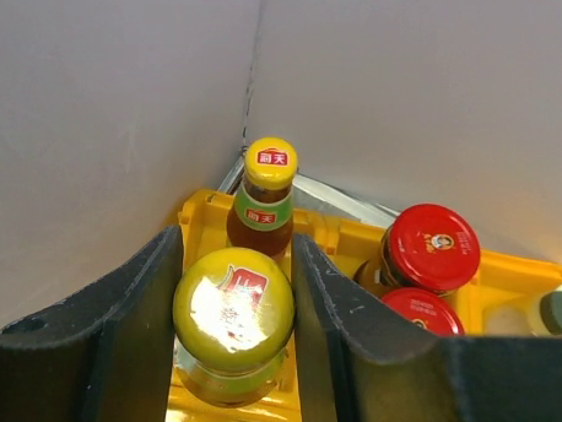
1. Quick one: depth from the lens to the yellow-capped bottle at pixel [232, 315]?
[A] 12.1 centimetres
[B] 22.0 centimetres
A
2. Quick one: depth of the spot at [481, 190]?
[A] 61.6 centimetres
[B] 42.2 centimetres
B
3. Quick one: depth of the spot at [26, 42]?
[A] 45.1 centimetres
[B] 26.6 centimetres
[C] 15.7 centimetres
C
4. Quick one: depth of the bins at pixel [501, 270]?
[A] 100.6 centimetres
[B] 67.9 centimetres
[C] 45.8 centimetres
C
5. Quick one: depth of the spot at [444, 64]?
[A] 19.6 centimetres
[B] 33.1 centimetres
B
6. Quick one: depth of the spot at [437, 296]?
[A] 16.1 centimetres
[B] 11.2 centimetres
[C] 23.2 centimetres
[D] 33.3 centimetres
D
